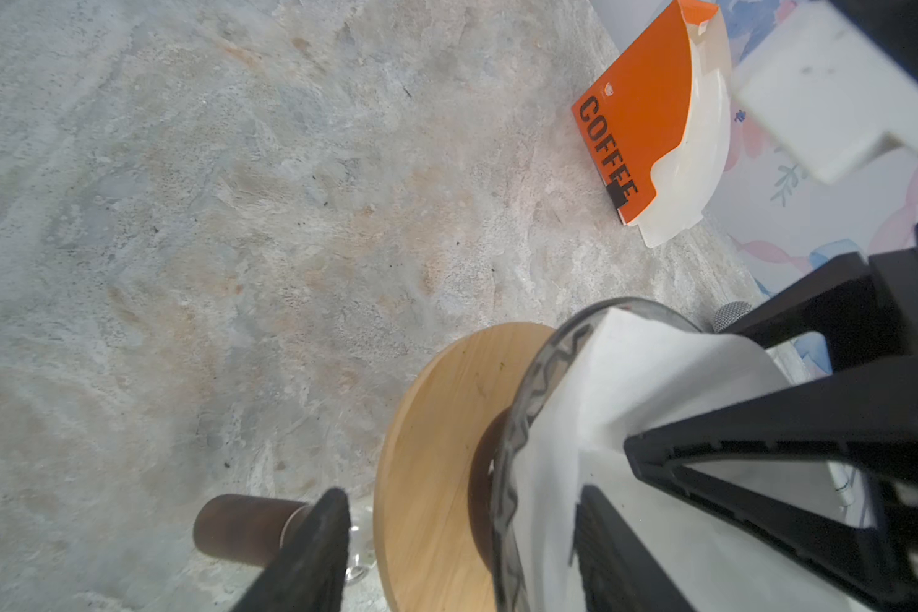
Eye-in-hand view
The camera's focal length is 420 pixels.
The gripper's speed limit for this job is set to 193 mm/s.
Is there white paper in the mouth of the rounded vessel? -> Yes, there is white paper in the mouth of the vessel.
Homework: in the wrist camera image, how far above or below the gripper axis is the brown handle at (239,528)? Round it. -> Down 7 centimetres
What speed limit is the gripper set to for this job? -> The gripper's speed limit is set to 193 mm/s.
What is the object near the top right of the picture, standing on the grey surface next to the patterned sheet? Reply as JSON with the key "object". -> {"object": "orange and white cardboard packet labelled COFFEE"}
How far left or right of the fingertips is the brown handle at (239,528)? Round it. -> Left 8 centimetres
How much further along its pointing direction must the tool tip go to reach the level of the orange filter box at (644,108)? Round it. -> 31 centimetres
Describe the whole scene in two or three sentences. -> A camera looks down on a mottled grey surface where a black gripper reaches in around a rounded vessel with white paper at its mouth. The vessel has a round wooden piece around it, and a dark brown cylindrical object lies nearby. An orange and white packet stands further back, near a pale sheet with a pastel floral pattern.
